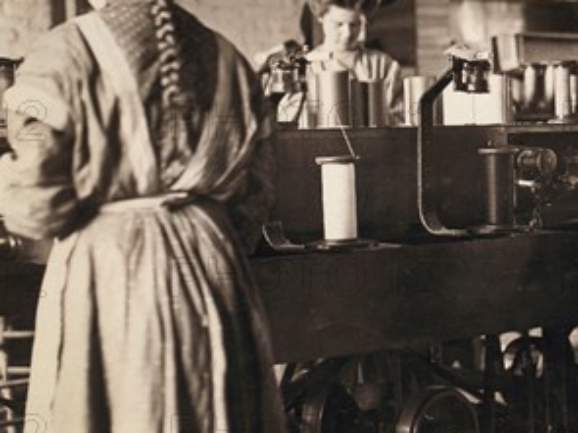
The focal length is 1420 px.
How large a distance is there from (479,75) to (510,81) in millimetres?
909

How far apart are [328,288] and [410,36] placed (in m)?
7.24

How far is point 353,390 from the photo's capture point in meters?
4.62

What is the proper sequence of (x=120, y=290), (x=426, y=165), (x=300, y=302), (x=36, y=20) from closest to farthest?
1. (x=120, y=290)
2. (x=300, y=302)
3. (x=426, y=165)
4. (x=36, y=20)

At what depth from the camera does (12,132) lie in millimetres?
2574

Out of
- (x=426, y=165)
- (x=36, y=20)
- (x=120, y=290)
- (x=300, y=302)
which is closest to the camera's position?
(x=120, y=290)

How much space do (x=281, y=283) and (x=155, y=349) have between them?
114 centimetres

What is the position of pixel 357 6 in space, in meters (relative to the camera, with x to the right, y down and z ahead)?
(0.25, -0.76, 5.17)

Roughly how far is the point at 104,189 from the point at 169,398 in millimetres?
396

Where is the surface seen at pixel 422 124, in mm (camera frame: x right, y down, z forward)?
(408, -282, 4341)

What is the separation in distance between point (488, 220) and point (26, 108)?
87.4 inches

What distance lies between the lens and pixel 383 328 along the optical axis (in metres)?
3.90

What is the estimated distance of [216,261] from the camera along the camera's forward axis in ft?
8.67

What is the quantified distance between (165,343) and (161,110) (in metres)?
0.42

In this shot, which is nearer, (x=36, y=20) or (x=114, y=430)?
(x=114, y=430)

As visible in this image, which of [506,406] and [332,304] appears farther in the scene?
[506,406]

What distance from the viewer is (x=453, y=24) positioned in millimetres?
11464

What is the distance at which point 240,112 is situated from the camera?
8.86 ft

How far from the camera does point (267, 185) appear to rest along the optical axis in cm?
286

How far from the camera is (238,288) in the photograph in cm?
267

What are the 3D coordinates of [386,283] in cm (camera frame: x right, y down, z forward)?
(27, 18, 391)

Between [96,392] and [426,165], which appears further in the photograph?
[426,165]

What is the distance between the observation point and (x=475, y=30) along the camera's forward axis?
38.3ft
